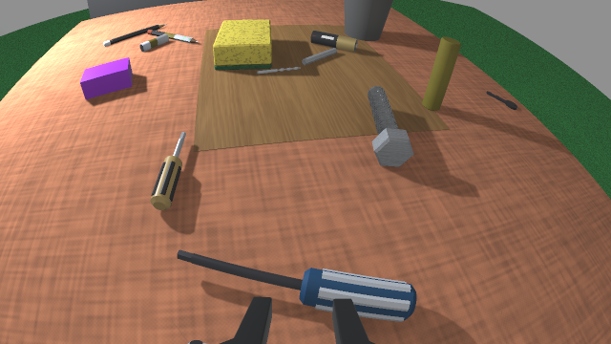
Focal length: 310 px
How far off is the cylinder at column 441, row 73 from whoever took this picture (inches)?
12.2 in.

Camera distance of the bolt at column 389, row 139 (inches)?
9.7 in.

The block at column 107, row 78 is how far from the camera (inches)?
12.6 in.

